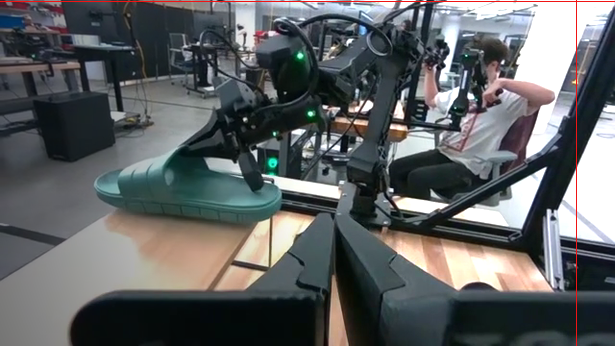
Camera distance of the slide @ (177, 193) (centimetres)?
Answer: Approx. 42.4 centimetres
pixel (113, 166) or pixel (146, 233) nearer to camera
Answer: Pixel (146, 233)
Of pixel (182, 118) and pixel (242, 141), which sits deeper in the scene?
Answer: Pixel (182, 118)
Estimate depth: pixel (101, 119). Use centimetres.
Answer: Approx. 327.8 centimetres
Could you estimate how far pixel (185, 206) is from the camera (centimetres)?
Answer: Approx. 42.2 centimetres
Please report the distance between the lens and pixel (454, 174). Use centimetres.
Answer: Approx. 170.1 centimetres
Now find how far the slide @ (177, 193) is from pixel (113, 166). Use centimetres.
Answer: Approx. 310.4 centimetres
